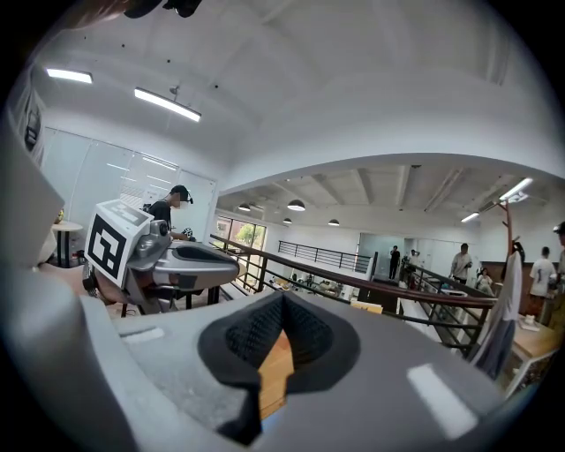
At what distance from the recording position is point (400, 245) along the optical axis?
14.846 feet

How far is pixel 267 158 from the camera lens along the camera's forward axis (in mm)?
2153

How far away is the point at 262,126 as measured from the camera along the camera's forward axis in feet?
8.260

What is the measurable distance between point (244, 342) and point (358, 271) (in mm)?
6556

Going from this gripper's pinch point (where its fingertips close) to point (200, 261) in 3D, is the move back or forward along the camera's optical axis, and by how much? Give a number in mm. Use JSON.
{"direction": "forward", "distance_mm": 42}

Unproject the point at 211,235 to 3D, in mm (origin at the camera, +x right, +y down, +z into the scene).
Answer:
(-1824, 260, 3049)

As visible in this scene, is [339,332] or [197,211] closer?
[339,332]

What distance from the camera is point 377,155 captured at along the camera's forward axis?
103.9 cm

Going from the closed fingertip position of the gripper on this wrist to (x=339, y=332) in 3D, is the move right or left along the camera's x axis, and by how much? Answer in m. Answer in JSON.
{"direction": "right", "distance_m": 0.033}

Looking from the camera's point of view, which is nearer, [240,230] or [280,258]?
[280,258]

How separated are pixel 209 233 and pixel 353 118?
358.5 centimetres

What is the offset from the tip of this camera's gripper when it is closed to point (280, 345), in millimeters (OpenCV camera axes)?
(-13, 491, 368)

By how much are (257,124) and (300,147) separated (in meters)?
1.584

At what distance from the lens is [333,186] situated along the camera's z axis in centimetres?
465.1

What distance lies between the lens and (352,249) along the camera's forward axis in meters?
5.602

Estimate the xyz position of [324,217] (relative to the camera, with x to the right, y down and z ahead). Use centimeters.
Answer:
(192.7, -35.2, 626.8)

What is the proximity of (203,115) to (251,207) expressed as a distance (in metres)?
4.111

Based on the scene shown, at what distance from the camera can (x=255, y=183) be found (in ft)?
7.665

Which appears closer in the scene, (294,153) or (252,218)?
(294,153)

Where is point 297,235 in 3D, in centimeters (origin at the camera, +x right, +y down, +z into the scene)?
(70.9, 55.8, 703.7)

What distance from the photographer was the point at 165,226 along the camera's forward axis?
147 millimetres

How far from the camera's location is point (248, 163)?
8.394 ft

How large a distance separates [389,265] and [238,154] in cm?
681.0

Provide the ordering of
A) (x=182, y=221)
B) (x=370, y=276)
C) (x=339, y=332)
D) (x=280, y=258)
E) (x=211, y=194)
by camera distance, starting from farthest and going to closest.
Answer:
(x=370, y=276) > (x=211, y=194) > (x=182, y=221) > (x=280, y=258) > (x=339, y=332)

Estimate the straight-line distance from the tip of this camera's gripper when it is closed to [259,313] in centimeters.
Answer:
3.3

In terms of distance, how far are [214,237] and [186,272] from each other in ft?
10.633

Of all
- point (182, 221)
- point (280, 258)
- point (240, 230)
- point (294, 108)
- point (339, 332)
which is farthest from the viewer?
point (240, 230)
